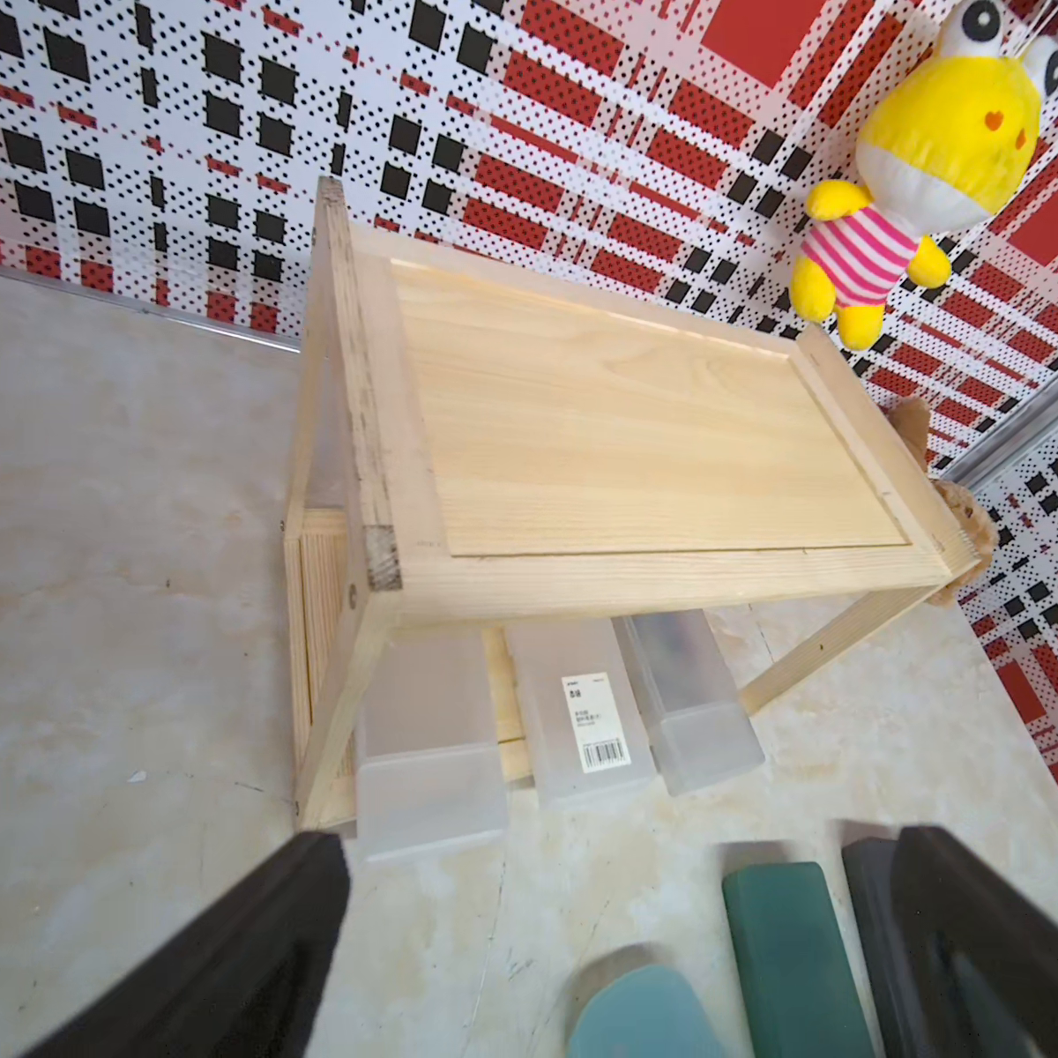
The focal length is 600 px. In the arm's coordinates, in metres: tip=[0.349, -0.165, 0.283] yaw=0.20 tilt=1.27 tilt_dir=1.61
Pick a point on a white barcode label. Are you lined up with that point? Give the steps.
White barcode label: pixel (592, 711)
Spot straight below the gripper: (345, 1037)
Error right in the picture ≈ 0.095 m
Error up in the picture ≈ 0.147 m
Picture right, in the arm's axes = (cos(yaw), sin(yaw)) = (cos(0.20), sin(0.20)) = (0.980, 0.199)
Picture up, in the arm's axes = (-sin(yaw), cos(yaw)) = (-0.199, 0.980)
Move = error right × picture right + error up × picture up = 0.095 × (0.980, 0.199) + 0.147 × (-0.199, 0.980) = (0.064, 0.163) m
Goal = tip + move = (0.349, -0.165) + (0.064, 0.163) = (0.413, -0.002) m
Distance to move = √(0.064² + 0.163²) = 0.175 m
Lined up (within 0.02 m)? 0.175 ≥ 0.02, so no
